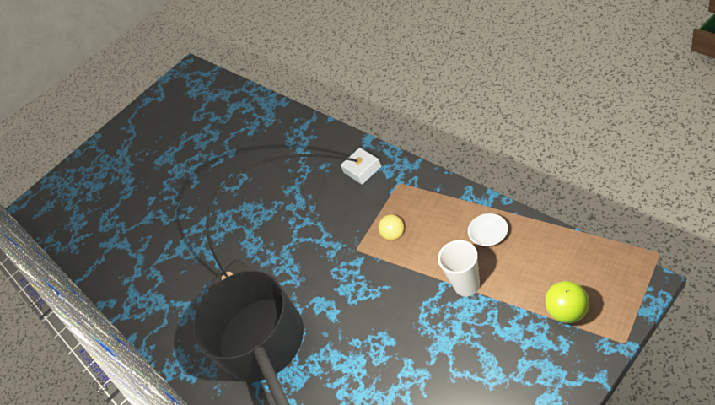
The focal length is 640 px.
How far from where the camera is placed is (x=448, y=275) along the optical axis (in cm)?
122.8

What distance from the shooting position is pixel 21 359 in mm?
2480

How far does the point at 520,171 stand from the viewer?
2312 millimetres

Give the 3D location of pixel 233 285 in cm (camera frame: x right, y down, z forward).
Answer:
(-26.7, 17.8, 137.5)

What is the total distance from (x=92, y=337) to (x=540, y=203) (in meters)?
1.59

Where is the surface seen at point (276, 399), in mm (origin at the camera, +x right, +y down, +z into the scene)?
(-142, 343, 1116)

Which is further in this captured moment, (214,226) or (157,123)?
(157,123)

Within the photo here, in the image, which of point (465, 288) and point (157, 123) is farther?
point (157, 123)

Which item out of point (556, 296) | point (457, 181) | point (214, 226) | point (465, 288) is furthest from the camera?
point (214, 226)

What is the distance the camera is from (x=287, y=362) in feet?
4.29

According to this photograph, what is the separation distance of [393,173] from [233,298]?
48.2 cm

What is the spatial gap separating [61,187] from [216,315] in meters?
0.86

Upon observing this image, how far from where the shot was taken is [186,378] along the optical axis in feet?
4.49

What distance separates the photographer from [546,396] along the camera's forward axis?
1.12m

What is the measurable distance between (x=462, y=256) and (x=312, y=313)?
0.35 meters

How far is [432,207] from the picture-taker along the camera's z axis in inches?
57.18

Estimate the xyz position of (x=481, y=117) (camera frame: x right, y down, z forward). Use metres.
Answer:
(0.494, -0.336, 2.538)

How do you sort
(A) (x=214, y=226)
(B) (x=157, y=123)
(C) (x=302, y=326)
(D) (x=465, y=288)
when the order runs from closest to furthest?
(D) (x=465, y=288) < (C) (x=302, y=326) < (A) (x=214, y=226) < (B) (x=157, y=123)

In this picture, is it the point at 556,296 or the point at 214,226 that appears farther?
the point at 214,226

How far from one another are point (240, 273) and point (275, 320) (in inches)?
5.09

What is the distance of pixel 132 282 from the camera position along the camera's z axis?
1.59m

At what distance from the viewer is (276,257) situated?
59.11 inches

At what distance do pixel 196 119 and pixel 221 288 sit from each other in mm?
748
